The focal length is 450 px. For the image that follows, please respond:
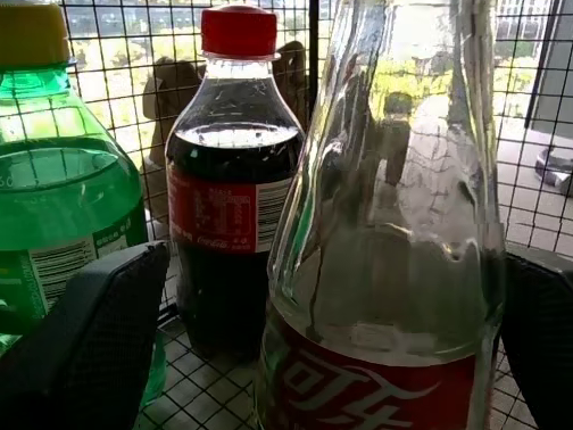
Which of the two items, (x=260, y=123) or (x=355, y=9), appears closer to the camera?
(x=355, y=9)

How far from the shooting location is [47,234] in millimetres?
131

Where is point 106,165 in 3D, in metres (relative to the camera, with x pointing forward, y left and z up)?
(0.145, 0.058, 0.016)

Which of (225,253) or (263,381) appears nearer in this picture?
(263,381)

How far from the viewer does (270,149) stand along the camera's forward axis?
0.183 m

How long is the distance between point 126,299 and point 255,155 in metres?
0.113

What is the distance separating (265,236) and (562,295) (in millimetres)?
127

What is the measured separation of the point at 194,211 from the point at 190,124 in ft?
0.117

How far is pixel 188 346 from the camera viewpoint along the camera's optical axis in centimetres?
23.5

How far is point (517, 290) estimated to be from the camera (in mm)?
85

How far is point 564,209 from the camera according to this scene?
40.1 cm

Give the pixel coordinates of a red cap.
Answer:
(239, 34)

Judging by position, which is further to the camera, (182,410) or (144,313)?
(182,410)

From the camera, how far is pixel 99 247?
0.141m

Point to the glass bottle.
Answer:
[398, 236]

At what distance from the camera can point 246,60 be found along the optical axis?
0.179m

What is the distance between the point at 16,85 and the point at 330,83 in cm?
9.7

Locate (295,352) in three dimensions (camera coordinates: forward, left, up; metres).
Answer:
(0.094, -0.002, -0.029)

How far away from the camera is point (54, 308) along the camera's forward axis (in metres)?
0.066
